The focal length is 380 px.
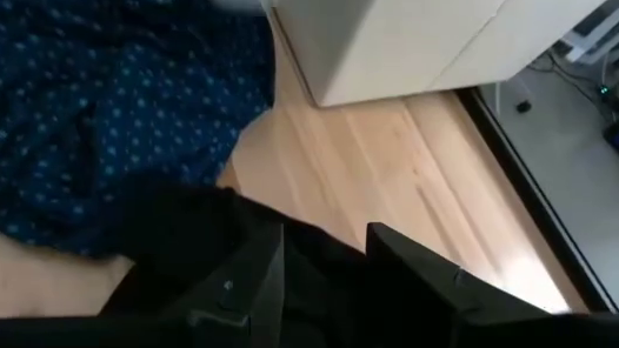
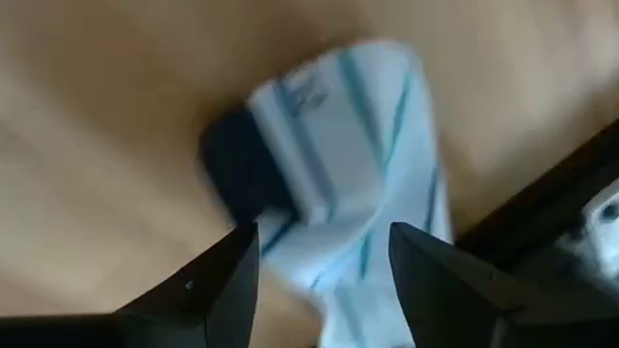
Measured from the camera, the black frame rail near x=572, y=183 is 0.173 meters away.
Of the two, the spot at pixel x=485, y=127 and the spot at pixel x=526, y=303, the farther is the spot at pixel x=485, y=127.
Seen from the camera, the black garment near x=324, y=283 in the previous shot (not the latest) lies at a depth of 0.265 meters.
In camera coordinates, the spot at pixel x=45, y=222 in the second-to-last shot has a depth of 0.230 meters.
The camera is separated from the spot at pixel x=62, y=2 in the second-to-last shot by 0.282 meters.
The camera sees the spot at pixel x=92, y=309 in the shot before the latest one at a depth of 0.228 meters.
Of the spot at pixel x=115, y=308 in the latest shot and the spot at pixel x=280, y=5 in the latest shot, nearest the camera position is the spot at pixel x=280, y=5 in the latest shot.
